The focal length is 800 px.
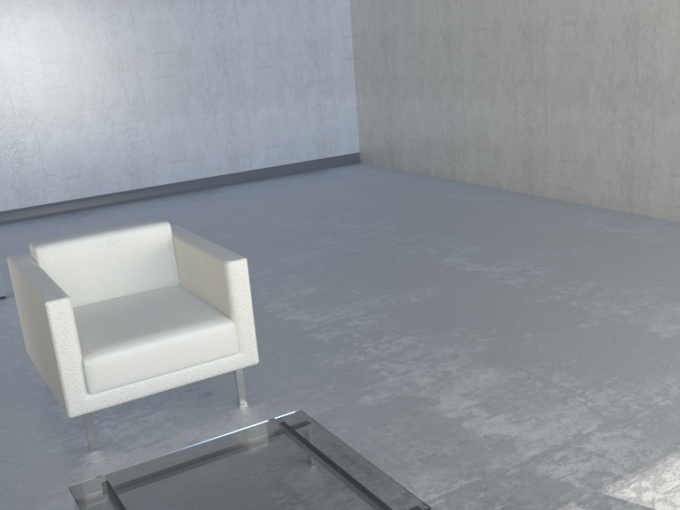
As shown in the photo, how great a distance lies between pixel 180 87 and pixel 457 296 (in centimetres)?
435

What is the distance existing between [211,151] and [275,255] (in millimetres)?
2847

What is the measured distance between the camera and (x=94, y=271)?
3.36 metres

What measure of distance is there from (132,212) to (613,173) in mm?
4026

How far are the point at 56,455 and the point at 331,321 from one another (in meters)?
1.55

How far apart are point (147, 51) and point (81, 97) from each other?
0.74 meters

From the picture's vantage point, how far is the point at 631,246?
4891mm

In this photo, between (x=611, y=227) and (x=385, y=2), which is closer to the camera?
(x=611, y=227)

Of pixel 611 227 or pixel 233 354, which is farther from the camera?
pixel 611 227

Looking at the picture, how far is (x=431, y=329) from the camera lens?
3.82 meters

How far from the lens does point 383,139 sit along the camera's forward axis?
8.29 metres

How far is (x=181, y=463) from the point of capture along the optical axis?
7.85ft

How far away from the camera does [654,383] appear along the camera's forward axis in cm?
308

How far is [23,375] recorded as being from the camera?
3.65 m

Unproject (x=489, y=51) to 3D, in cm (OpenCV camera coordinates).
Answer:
(123, -168, 666)

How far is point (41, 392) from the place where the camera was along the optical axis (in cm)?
346

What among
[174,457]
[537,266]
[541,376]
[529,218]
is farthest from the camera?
[529,218]

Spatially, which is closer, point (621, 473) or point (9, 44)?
point (621, 473)

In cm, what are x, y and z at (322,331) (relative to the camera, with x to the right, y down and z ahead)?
(-8, 38, 390)

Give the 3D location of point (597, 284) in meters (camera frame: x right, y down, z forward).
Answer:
(1.37, 0.16, 4.26)

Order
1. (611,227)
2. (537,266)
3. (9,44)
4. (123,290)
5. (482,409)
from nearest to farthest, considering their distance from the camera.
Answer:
1. (482,409)
2. (123,290)
3. (537,266)
4. (611,227)
5. (9,44)

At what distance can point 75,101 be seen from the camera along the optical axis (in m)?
7.15

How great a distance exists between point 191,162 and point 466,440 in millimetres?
5586
